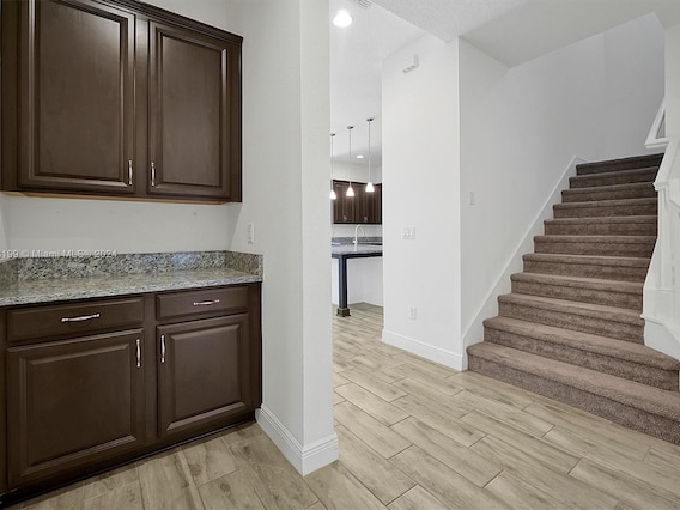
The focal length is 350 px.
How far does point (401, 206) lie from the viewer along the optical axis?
348 cm

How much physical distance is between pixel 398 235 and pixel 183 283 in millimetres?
2225

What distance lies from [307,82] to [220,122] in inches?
32.2

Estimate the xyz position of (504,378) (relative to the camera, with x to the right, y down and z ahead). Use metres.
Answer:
(1.30, 0.98, 2.72)

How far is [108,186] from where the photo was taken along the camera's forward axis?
192cm

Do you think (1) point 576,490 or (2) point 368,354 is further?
(2) point 368,354

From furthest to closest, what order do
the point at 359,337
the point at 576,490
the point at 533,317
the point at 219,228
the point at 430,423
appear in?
the point at 359,337 → the point at 533,317 → the point at 219,228 → the point at 430,423 → the point at 576,490

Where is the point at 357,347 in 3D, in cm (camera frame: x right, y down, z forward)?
(18, 95, 357)

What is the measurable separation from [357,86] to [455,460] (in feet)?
13.1

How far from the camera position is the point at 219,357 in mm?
1991

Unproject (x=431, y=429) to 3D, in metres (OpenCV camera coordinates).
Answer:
(0.55, 1.04, 2.07)

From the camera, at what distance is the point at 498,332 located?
3.08 m

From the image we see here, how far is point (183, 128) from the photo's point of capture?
212 cm

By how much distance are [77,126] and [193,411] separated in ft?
5.33

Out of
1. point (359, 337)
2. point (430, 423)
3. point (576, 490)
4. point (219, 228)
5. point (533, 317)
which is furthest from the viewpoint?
point (359, 337)

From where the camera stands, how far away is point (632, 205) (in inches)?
140

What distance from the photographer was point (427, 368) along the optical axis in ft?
9.90

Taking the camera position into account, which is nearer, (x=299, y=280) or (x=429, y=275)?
(x=299, y=280)

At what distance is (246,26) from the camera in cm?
223

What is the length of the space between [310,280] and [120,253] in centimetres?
135

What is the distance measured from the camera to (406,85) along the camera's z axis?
334cm

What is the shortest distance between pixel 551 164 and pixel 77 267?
15.5 feet
